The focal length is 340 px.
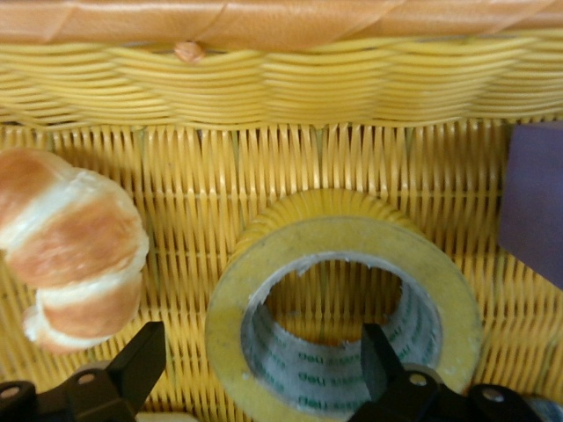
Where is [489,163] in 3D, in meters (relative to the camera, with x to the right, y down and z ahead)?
(0.100, -0.025, 0.164)

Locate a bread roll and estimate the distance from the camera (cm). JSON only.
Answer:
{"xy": [70, 238], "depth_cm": 13.3}

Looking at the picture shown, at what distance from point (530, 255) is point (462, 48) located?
0.10 meters

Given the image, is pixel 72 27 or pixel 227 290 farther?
pixel 227 290

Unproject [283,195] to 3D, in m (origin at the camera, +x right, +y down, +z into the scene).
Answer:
(0.000, -0.010, 0.171)

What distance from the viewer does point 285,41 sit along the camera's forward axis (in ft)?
0.34

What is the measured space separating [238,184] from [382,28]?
0.10 meters

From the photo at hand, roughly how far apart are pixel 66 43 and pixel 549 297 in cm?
24.6

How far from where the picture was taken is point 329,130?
0.16 metres

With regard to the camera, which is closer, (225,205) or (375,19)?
(375,19)

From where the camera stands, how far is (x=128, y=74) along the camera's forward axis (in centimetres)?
12.2

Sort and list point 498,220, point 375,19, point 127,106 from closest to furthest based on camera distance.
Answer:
point 375,19, point 127,106, point 498,220

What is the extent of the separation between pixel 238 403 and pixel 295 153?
11.9cm

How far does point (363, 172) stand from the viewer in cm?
16.8

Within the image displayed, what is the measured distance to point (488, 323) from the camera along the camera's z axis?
0.19m

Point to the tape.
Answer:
[343, 265]

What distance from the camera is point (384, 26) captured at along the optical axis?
9.8 cm

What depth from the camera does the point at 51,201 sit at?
0.440 feet

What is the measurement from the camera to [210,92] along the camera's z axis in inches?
5.24

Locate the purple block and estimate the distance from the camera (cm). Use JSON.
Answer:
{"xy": [537, 202], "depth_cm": 14.2}
